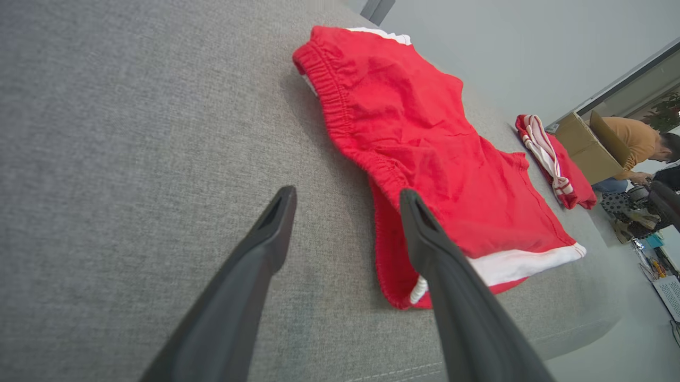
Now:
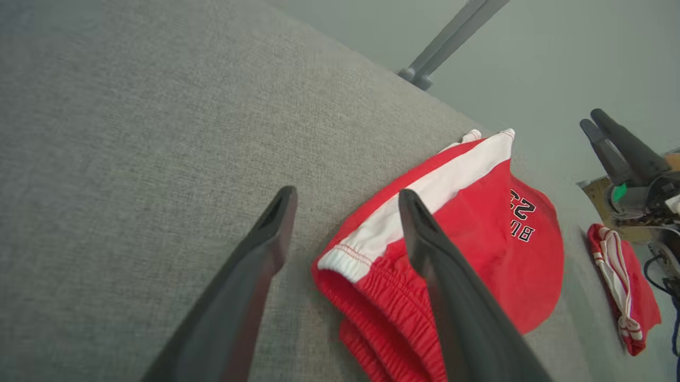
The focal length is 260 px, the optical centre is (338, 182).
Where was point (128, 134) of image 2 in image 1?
out of view
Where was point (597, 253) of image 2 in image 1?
[525, 136]
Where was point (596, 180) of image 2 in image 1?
hidden
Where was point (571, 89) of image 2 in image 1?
[496, 40]
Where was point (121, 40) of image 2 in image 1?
out of view
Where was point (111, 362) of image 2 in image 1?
[88, 35]
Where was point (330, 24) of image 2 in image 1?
out of view
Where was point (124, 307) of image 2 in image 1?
[101, 13]
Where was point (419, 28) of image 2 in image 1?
out of view
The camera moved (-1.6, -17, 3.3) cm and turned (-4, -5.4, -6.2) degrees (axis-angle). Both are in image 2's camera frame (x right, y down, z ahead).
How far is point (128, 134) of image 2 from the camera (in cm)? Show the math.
In image 1: out of view, so can't triangulate
Depth by eye ~ 13.4 cm
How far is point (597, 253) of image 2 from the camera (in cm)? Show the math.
In image 1: (525, 136)
Lens distortion: too large to triangulate
Depth by eye ~ 34.9 cm
